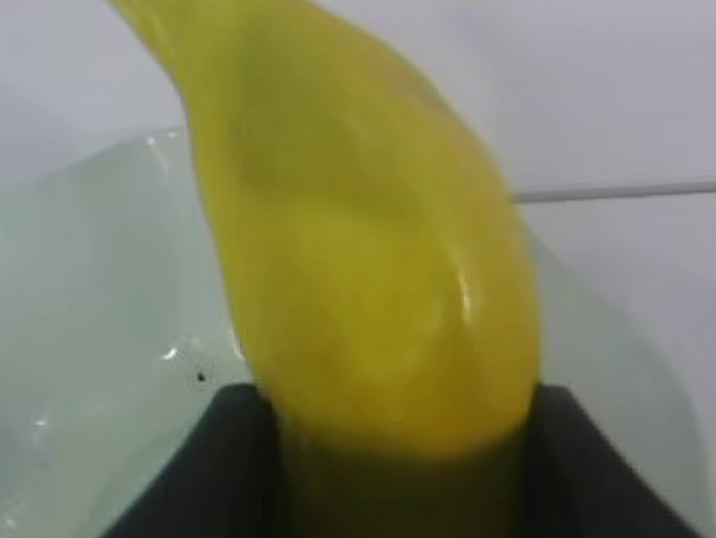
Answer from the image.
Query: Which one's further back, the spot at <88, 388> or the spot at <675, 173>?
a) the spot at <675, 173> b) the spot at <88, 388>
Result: a)
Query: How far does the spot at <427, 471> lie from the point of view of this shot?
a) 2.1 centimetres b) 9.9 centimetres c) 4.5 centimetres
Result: b)
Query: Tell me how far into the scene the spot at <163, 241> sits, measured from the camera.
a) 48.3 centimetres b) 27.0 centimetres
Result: b)
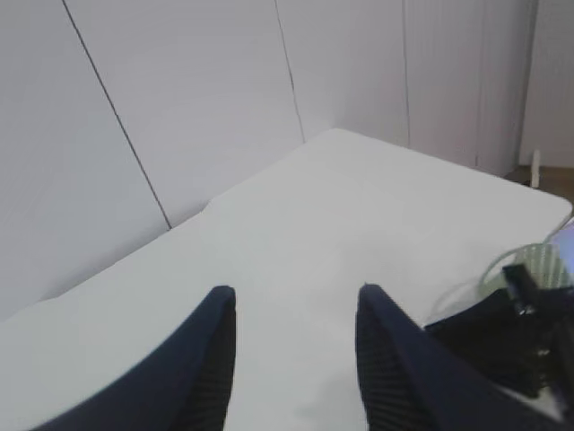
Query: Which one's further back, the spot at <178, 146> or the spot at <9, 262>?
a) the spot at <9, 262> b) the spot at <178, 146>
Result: b)
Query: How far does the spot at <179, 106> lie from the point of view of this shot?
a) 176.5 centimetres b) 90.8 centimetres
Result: b)
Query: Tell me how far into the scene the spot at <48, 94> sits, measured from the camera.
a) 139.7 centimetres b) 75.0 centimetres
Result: b)
